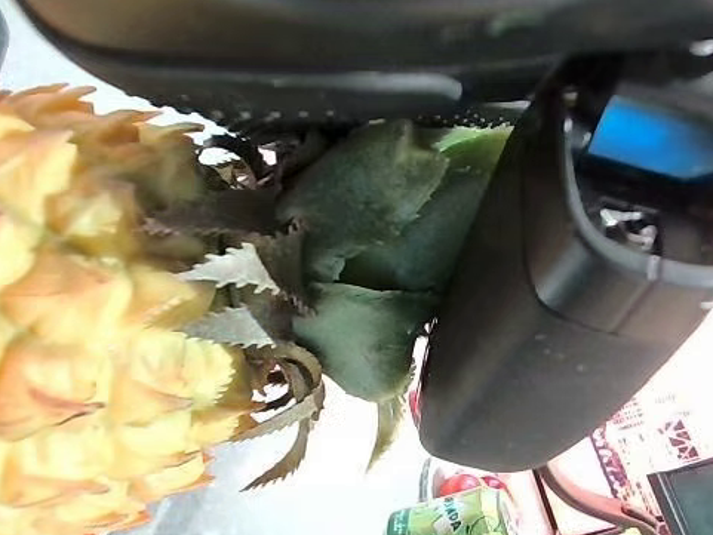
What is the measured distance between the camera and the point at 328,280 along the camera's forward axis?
8.1 cm

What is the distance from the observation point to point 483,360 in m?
0.07

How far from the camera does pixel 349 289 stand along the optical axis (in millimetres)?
80

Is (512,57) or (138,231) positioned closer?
(512,57)

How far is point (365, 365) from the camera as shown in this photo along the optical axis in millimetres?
84

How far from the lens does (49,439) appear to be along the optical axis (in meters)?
0.09

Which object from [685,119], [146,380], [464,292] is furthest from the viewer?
[146,380]

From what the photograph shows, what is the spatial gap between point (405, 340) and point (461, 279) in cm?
1.8

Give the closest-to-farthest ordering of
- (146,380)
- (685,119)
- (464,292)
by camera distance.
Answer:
(685,119) → (464,292) → (146,380)

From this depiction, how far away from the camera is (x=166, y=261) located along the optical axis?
0.09 meters

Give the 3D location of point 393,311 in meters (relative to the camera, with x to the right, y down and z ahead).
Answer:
(0.007, 0.008, 0.079)

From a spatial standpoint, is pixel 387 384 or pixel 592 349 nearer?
pixel 592 349

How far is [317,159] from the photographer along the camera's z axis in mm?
79

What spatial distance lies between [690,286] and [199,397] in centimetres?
8.9

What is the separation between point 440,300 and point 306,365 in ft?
0.10

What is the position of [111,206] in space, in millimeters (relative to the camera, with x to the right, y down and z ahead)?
(-44, -11, 89)

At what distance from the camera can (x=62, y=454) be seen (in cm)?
9.2

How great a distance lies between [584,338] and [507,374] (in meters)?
0.01

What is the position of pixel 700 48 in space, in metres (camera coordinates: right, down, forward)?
(0.036, -0.023, 0.044)

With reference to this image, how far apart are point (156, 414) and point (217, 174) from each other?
0.163 feet

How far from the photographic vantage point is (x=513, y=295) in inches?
2.24

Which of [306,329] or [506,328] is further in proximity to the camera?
[306,329]

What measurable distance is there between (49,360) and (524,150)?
0.09 m
